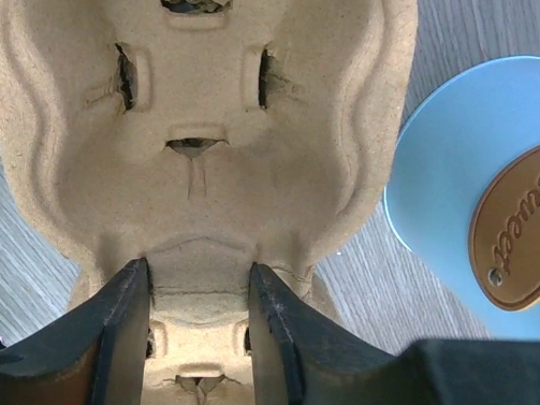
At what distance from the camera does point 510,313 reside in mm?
155

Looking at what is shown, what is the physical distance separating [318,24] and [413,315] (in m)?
0.194

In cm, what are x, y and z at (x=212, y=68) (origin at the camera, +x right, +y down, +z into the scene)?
(-2.0, -4.5, 15.5)

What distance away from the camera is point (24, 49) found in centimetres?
10.2

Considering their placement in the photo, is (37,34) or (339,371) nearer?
(339,371)

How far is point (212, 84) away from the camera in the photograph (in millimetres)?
158

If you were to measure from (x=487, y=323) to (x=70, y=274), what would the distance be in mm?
181

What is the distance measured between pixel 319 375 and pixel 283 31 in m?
0.113

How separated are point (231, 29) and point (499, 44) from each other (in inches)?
5.15

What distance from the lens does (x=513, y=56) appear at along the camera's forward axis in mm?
222

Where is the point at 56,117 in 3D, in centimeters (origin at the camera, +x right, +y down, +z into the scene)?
(-5.4, -2.2, 11.2)

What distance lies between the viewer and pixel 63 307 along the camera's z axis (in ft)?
0.735

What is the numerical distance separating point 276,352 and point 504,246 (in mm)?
100

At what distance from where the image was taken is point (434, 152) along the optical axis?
20.1 cm

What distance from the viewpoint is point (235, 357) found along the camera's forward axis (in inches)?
6.36

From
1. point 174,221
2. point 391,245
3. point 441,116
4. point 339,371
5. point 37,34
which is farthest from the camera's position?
point 391,245

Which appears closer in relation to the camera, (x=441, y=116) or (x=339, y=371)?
(x=339, y=371)

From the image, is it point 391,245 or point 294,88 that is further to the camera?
point 391,245

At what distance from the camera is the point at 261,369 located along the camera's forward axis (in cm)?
10.7

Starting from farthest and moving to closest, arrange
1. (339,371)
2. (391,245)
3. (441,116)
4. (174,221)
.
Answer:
(391,245) > (441,116) > (174,221) > (339,371)

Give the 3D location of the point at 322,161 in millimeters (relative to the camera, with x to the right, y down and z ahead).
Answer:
(15, -12, 139)

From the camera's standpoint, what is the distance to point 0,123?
0.107m

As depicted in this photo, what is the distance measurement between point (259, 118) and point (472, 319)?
0.198 meters
